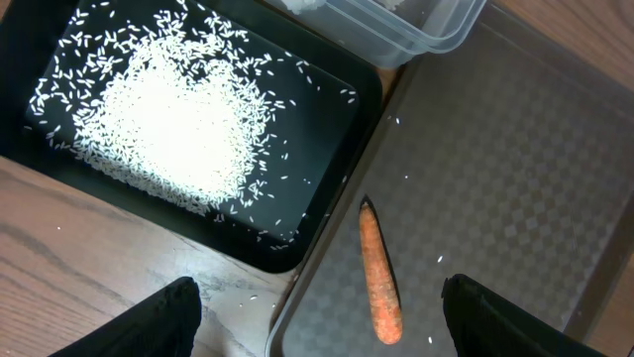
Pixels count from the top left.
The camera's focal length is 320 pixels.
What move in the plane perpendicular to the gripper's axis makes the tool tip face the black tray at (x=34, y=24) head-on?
left 21.8 centimeters; up 7.1 centimeters
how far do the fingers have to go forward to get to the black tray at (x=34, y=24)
20.0 centimeters
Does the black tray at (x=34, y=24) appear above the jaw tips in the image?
yes
